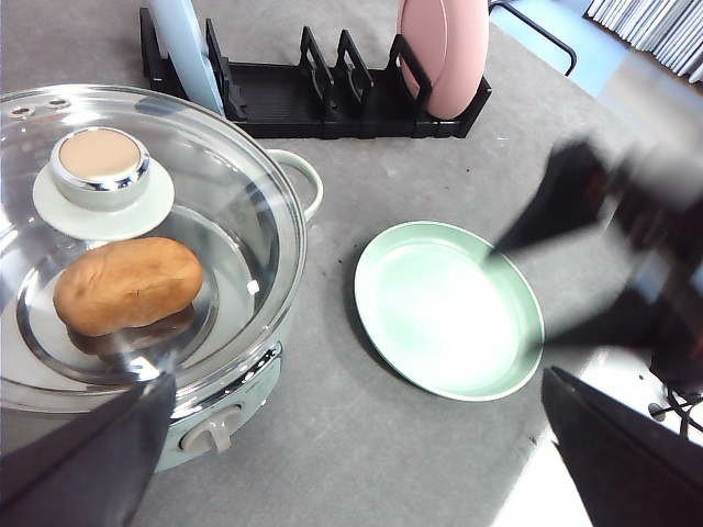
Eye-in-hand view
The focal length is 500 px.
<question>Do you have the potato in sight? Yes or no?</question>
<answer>yes</answer>
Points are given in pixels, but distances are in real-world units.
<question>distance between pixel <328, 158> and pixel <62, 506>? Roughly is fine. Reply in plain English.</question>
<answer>Straight line: 55 cm.</answer>
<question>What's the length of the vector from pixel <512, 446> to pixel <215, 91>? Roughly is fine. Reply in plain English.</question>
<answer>That's roughly 44 cm.</answer>
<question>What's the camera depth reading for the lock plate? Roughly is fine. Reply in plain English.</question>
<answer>I can't find the lock plate in this picture.</answer>
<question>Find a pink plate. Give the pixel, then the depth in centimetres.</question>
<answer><445, 48>, 56 cm</answer>
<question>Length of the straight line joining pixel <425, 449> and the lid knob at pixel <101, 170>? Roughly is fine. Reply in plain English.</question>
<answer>approx 33 cm</answer>
